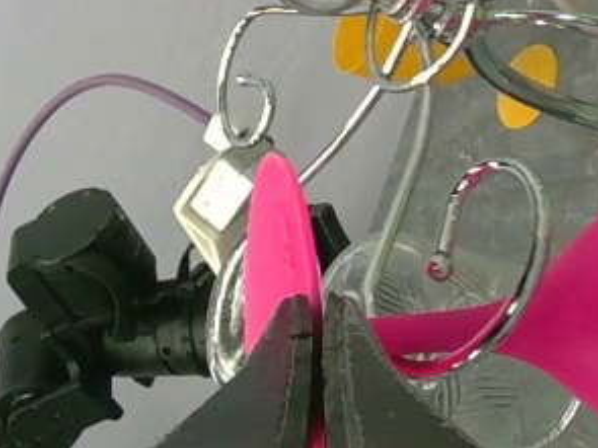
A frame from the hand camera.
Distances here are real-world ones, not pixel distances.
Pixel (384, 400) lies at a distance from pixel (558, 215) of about 59.4cm.
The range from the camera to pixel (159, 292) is 51.0cm.
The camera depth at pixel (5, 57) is 82.7cm.
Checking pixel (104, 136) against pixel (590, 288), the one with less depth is pixel (590, 288).
